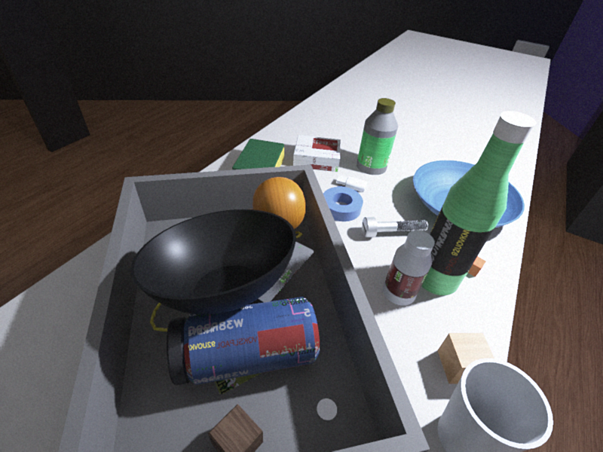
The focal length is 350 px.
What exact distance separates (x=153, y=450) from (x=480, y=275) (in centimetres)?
43.8

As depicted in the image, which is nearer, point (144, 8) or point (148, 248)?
point (148, 248)

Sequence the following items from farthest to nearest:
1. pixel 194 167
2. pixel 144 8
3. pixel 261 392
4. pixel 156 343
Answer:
pixel 144 8
pixel 194 167
pixel 156 343
pixel 261 392

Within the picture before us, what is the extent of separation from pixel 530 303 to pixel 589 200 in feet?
2.245

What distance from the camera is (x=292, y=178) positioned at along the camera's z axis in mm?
522

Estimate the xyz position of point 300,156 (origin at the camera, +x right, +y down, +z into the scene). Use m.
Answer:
(-0.002, -0.126, 0.635)

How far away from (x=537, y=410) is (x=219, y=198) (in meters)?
0.433

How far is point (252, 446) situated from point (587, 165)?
2440 mm

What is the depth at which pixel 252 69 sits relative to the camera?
2675mm

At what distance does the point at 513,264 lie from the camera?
0.506 m

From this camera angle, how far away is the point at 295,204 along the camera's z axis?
432 mm

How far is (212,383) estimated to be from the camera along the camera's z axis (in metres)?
0.356

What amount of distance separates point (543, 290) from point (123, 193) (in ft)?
5.817

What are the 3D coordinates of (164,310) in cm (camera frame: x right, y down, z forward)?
(-16.1, 9.9, 41.3)

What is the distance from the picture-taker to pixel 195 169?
6.883 feet

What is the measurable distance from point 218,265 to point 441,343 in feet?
0.900

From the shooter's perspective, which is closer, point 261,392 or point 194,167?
point 261,392

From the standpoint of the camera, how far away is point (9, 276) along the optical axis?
57.68 inches

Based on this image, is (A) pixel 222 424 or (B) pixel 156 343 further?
(B) pixel 156 343

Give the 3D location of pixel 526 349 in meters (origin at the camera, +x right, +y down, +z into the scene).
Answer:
(0.872, 0.480, 1.364)

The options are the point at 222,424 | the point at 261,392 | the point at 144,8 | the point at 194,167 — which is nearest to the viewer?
the point at 222,424

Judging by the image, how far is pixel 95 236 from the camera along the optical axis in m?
1.659

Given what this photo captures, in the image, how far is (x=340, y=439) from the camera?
0.326 meters
